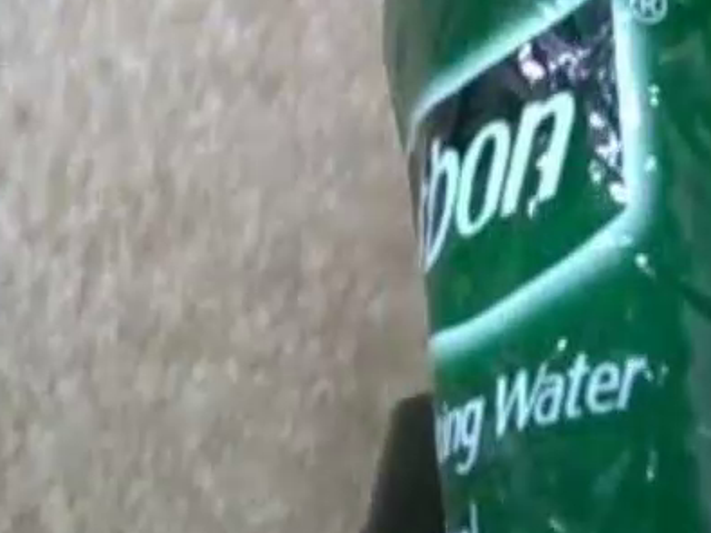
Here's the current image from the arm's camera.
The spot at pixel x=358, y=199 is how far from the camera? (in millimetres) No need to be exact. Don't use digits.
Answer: One hundred fifty-two millimetres
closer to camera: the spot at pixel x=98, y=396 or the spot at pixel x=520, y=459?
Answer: The spot at pixel x=520, y=459
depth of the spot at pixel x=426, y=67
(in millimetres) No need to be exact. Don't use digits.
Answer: One hundred eight millimetres
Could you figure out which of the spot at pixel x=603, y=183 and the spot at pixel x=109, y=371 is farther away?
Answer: The spot at pixel x=109, y=371
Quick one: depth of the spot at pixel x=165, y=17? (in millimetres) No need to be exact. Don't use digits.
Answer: One hundred sixty-six millimetres
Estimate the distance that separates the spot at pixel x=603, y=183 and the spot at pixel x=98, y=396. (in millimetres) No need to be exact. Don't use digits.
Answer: Ninety-three millimetres
